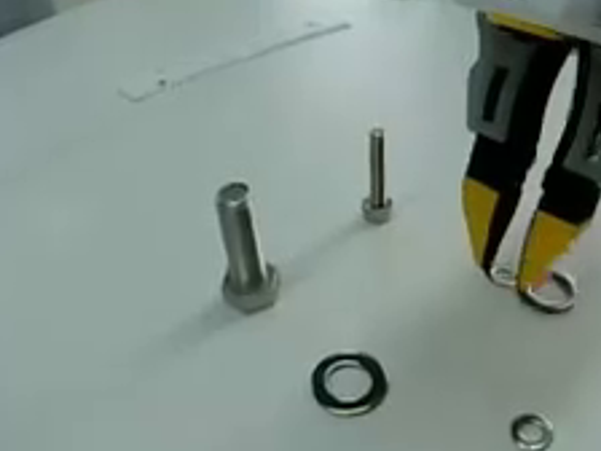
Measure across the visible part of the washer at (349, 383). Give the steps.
True size ≈ 3.5 cm
Edge pixels: (312, 383), (387, 383)
Apparent size = 387 - 312 = 75 px
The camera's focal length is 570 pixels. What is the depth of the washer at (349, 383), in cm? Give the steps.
Distance = focal length · true size / apparent size = 570 · 3.5 / 75 = 26.6 cm
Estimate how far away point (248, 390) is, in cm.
25.6
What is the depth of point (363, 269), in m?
0.317
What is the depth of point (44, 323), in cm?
28.2
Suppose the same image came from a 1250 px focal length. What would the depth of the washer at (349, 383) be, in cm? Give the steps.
Distance = focal length · true size / apparent size = 1250 · 3.5 / 75 = 58.3 cm
